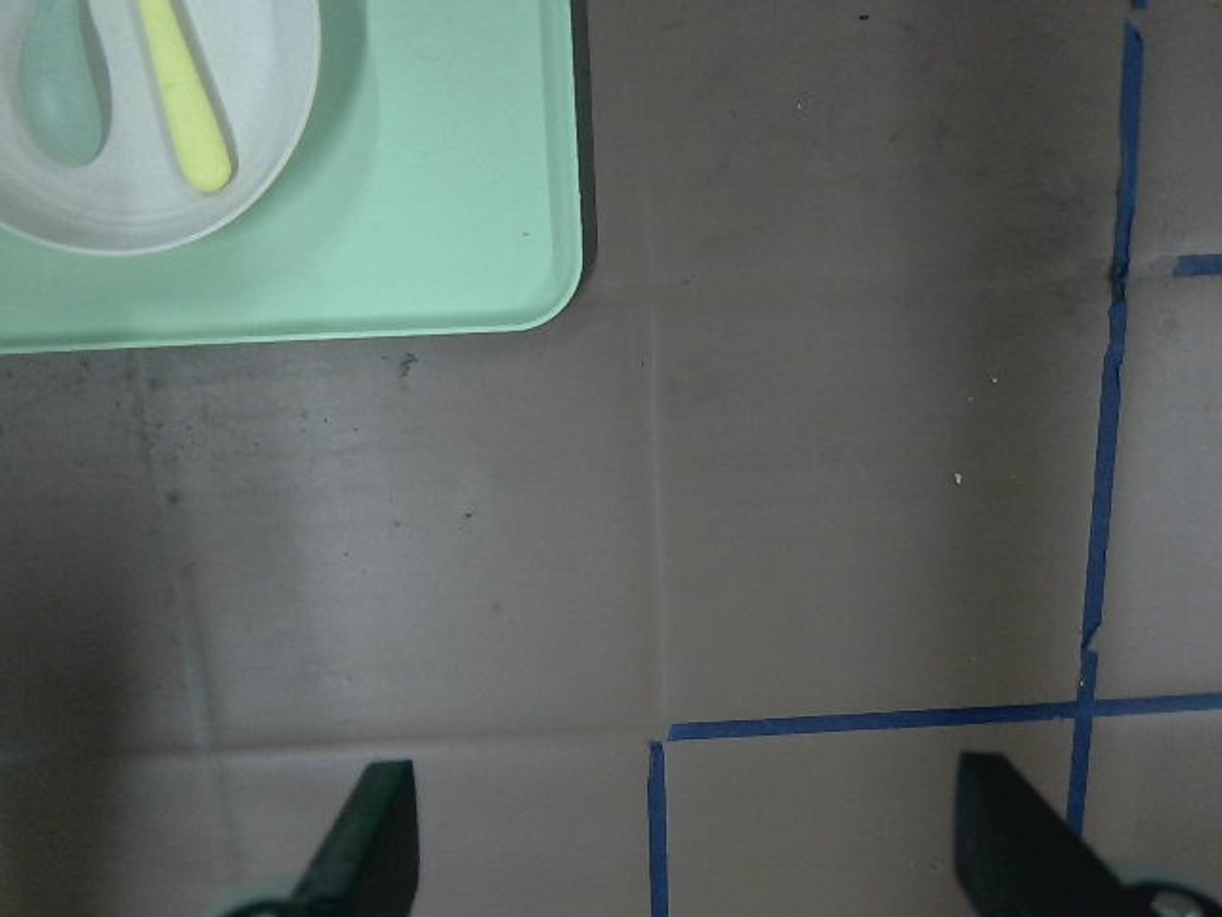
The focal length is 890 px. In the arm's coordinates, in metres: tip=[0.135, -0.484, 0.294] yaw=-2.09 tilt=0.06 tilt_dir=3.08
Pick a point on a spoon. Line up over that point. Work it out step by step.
Spoon: pixel (65, 81)
Where the gripper would land: (628, 485)
Offset right in the picture ≈ -0.250 m
Offset up in the picture ≈ 0.197 m
Picture right, in the arm's axes = (cos(yaw), sin(yaw)) = (cos(-2.09), sin(-2.09)) = (-0.496, -0.868)
Picture up, in the arm's axes = (-sin(yaw), cos(yaw)) = (0.868, -0.496)
Move = offset right * picture right + offset up * picture up = -0.250 * (-0.496, -0.868) + 0.197 * (0.868, -0.496) = (0.295, 0.119) m
Goal = tip + move = (0.135, -0.484) + (0.295, 0.119) = (0.430, -0.365) m
Distance to move = sqrt(0.295^2 + 0.119^2) = 0.318 m
Lined up before moving (within 0.02 m)? 0.318 >= 0.02, so no
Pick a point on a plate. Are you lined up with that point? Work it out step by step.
Plate: pixel (125, 205)
Where the gripper would land: (628, 485)
Offset right in the picture ≈ -0.231 m
Offset up in the picture ≈ 0.143 m
Picture right, in the arm's axes = (cos(yaw), sin(yaw)) = (cos(-2.09), sin(-2.09)) = (-0.496, -0.868)
Picture up, in the arm's axes = (-sin(yaw), cos(yaw)) = (0.868, -0.496)
Move = offset right * picture right + offset up * picture up = -0.231 * (-0.496, -0.868) + 0.143 * (0.868, -0.496) = (0.239, 0.130) m
Goal = tip + move = (0.135, -0.484) + (0.239, 0.130) = (0.374, -0.354) m
Distance to move = sqrt(0.239^2 + 0.130^2) = 0.272 m
Lined up (within 0.02 m)? 0.272 >= 0.02, so no
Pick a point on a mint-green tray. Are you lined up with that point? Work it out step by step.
Mint-green tray: pixel (422, 214)
Where the gripper would land: (628, 485)
Offset right in the picture ≈ -0.094 m
Offset up in the picture ≈ 0.135 m
Picture right, in the arm's axes = (cos(yaw), sin(yaw)) = (cos(-2.09), sin(-2.09)) = (-0.496, -0.868)
Picture up, in the arm's axes = (-sin(yaw), cos(yaw)) = (0.868, -0.496)
Move = offset right * picture right + offset up * picture up = -0.094 * (-0.496, -0.868) + 0.135 * (0.868, -0.496) = (0.164, 0.015) m
Goal = tip + move = (0.135, -0.484) + (0.164, 0.015) = (0.299, -0.469) m
Distance to move = sqrt(0.164^2 + 0.015^2) = 0.165 m
Lined up (within 0.02 m)? 0.165 >= 0.02, so no
